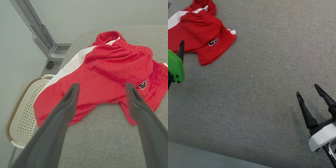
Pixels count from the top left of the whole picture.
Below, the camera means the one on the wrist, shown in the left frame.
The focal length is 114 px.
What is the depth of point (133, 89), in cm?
9.0
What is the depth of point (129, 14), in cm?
58.9
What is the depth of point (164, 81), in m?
0.216
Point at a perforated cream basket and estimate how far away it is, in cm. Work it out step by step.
Position in the image: (26, 111)
Opposite edges: (13, 145), (38, 77)
Apparent size = sqrt((38 - 13)**2 + (145 - 77)**2) = 72 px
True size ~ 31.8 cm
Depth = focal length * true size / apparent size = 114 * 31.8 / 72 = 50.4 cm
